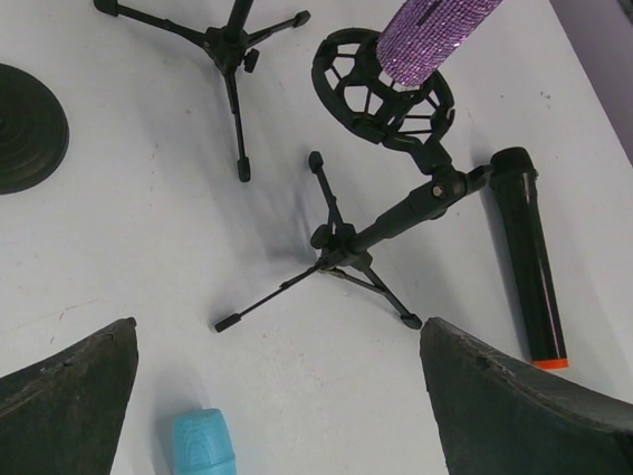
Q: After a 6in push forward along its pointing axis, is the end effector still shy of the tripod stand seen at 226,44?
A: Yes.
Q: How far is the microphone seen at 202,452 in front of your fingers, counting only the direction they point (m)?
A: 0.037m.
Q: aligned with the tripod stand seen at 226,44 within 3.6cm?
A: No.
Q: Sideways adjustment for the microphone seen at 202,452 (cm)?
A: Left by 5.5cm.
